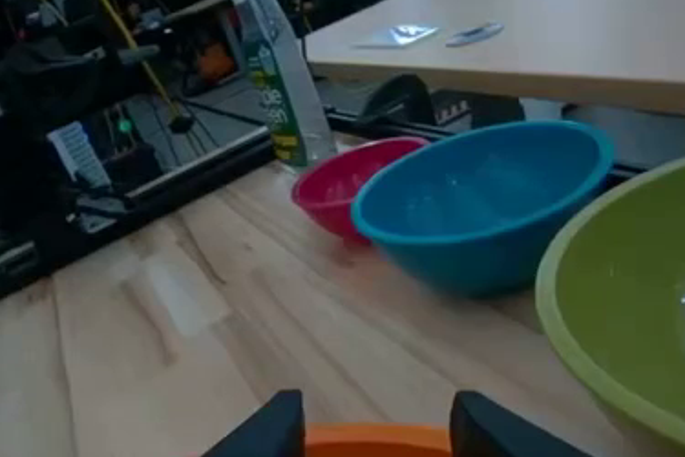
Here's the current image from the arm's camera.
Tell me which way, left or right, the TCP should go for the blue bowl at (463, 211).
Right.
Distance the end effector must still advance to draw level with the pink bowl at (327, 185)?
Roughly 16.6 in.
How much further along its pointing direction must the tool tip go to reach the level of the blue bowl at (463, 211)?
Roughly 13.0 in.
How far sideways must you move the gripper to be aligned with the pink bowl at (327, 185)?
Left 0.1 in.
